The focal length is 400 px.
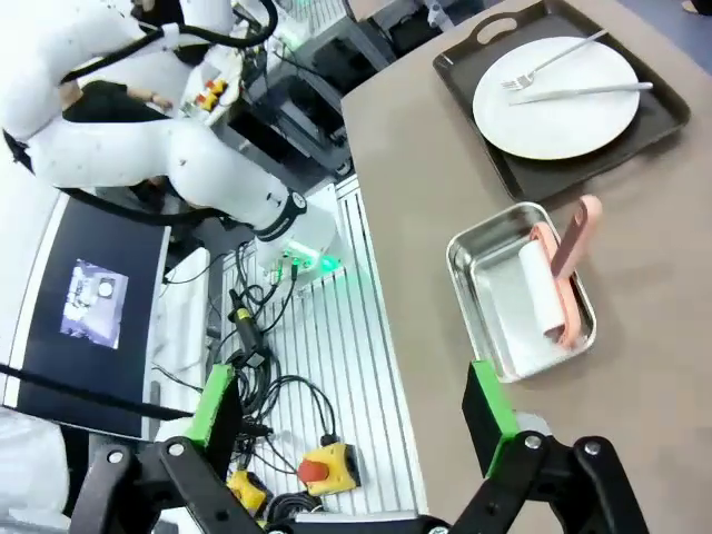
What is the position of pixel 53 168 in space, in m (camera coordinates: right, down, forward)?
(-0.484, -0.168, 0.500)

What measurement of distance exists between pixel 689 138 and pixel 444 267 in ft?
1.245

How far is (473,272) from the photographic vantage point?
1.598 ft

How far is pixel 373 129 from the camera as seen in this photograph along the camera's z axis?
72.5 cm

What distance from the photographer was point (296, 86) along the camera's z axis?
2.157m

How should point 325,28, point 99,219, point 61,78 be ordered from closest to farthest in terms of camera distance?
point 61,78
point 99,219
point 325,28

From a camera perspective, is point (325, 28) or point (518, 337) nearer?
point (518, 337)

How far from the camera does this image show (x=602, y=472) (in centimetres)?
7.6

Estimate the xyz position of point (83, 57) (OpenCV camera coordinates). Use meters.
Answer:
(-0.462, -0.367, 0.499)

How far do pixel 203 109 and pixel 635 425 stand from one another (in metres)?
2.040

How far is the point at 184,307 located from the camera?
3.558ft

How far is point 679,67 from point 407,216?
490 millimetres

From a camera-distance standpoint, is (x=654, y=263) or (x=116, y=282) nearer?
(x=654, y=263)

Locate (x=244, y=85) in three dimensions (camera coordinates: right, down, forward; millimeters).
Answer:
(-523, -874, 1679)

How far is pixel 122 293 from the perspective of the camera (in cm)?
90.8

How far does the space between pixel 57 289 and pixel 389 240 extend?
2.587ft

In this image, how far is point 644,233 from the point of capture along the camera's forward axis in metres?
0.375

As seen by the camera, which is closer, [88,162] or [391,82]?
[88,162]

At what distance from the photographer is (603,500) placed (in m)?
0.069

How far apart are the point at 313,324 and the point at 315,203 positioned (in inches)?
11.92

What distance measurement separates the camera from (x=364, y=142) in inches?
28.51

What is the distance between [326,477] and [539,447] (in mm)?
591

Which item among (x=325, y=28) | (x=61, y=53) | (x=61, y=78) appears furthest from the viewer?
(x=325, y=28)
